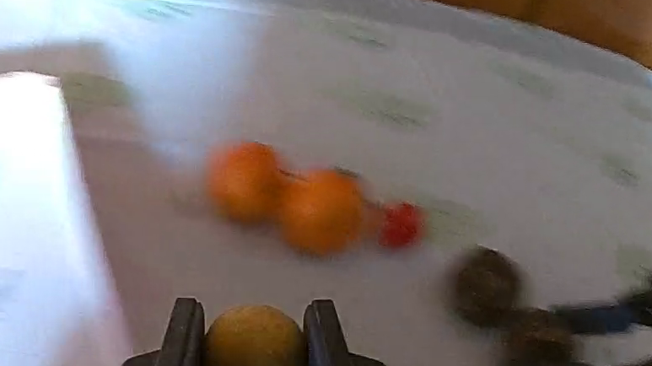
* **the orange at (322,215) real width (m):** 0.040
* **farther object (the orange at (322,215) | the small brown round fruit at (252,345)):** orange
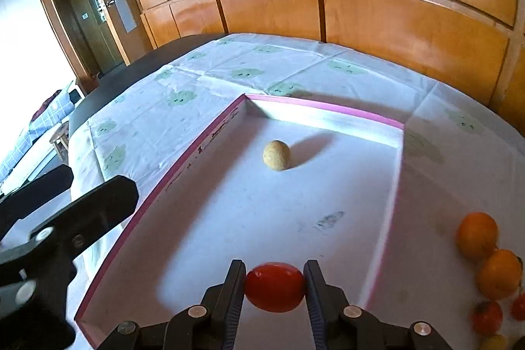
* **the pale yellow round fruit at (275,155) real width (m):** 0.024
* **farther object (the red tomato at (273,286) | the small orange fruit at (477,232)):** small orange fruit
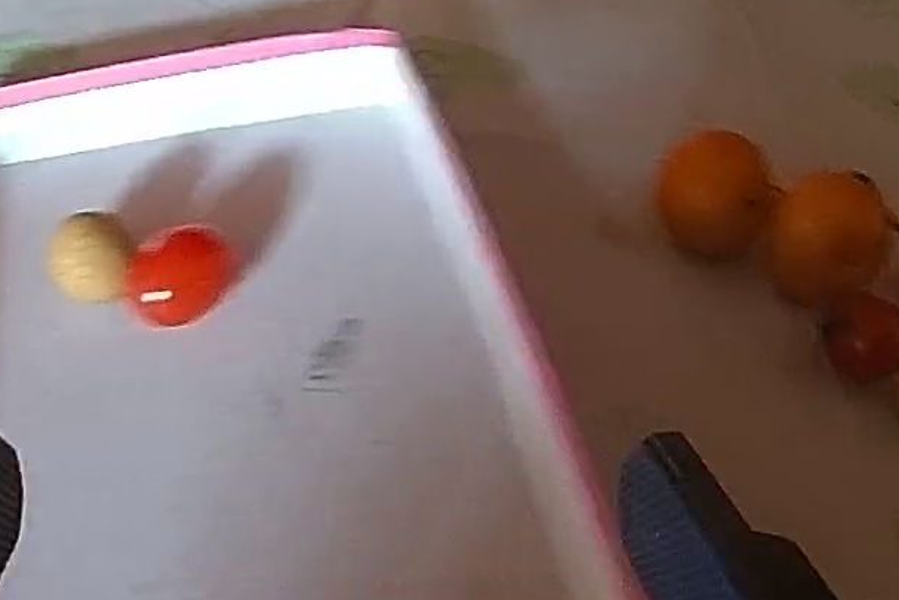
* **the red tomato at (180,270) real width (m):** 0.032
